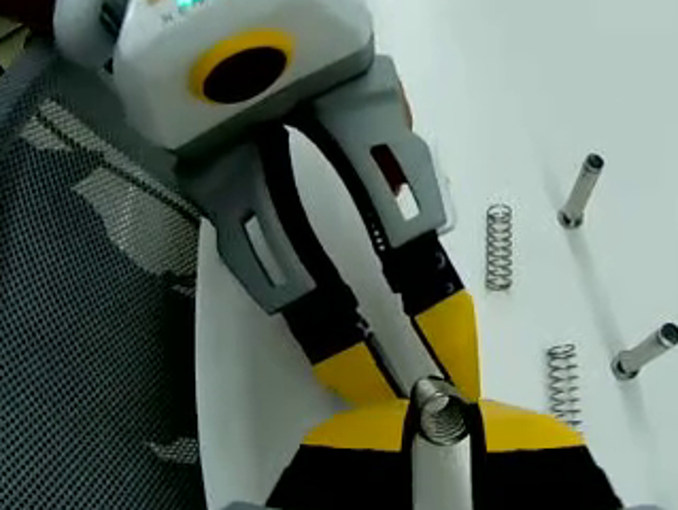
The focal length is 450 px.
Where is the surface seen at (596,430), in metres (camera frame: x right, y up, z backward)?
(0.127, -0.098, -0.195)

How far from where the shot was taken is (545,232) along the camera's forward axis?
25.4 cm

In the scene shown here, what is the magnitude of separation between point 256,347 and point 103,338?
0.315 feet

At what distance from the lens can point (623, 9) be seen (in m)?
0.349

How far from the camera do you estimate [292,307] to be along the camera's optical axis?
0.497ft

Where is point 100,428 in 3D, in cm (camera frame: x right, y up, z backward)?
(-14.1, -10.1, -21.9)

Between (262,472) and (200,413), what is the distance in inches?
1.98

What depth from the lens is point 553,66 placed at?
12.61 inches

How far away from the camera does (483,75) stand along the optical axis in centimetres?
32.8

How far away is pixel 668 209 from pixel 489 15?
255 mm

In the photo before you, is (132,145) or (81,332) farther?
(132,145)

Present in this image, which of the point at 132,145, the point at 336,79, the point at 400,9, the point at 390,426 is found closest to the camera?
the point at 390,426

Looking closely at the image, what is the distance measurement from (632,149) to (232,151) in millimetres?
277

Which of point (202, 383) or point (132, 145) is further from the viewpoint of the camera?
point (132, 145)

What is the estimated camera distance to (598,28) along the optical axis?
338 millimetres

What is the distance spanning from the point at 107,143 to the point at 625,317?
0.351m

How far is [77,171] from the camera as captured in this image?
254 mm

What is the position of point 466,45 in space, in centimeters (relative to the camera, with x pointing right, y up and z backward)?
(10.7, 18.3, -35.0)

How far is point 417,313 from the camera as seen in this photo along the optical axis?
14.9 centimetres

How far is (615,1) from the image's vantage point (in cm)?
35.8

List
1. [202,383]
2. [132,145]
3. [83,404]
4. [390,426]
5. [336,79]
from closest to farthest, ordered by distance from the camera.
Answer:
[390,426]
[336,79]
[83,404]
[202,383]
[132,145]

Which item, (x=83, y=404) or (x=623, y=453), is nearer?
(x=623, y=453)
